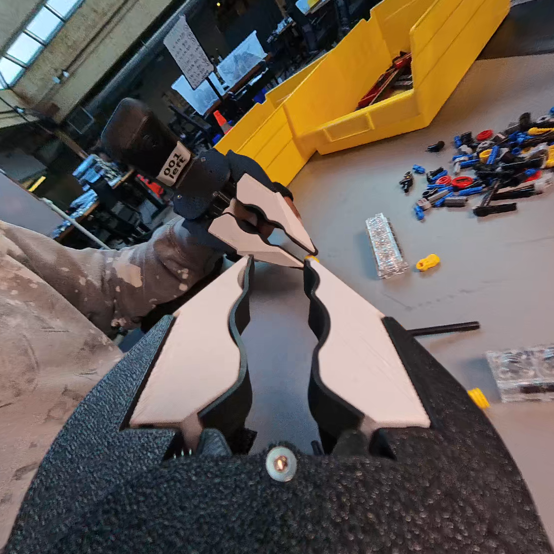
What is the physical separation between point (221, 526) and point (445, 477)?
4.3cm

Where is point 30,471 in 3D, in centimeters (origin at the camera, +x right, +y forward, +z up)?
(-18.7, 20.4, -14.9)

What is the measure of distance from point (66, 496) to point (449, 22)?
1.557 ft

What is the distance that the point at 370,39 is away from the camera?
0.518 m

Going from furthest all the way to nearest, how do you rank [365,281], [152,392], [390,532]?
[365,281] → [152,392] → [390,532]

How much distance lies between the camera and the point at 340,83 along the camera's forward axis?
49.3 centimetres

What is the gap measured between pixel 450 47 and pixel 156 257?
44.4cm

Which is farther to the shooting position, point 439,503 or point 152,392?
point 152,392

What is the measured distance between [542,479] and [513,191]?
0.611ft

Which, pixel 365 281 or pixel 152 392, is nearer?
pixel 152 392

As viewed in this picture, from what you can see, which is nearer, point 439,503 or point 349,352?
point 439,503

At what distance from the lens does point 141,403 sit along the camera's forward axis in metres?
0.066

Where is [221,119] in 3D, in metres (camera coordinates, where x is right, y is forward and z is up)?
(-0.495, 2.550, 1.403)

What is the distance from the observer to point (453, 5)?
1.021 feet

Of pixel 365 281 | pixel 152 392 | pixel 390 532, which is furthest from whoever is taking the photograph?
pixel 365 281

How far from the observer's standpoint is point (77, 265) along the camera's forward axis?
400 mm

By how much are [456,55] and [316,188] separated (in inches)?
8.74

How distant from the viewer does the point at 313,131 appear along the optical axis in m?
0.431

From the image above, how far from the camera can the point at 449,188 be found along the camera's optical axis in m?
0.244

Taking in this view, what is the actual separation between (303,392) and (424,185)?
23.2 centimetres

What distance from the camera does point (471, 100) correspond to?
322 millimetres

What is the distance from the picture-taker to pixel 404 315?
19.4cm

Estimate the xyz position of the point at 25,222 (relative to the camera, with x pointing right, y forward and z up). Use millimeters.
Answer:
(-2412, 2703, 508)
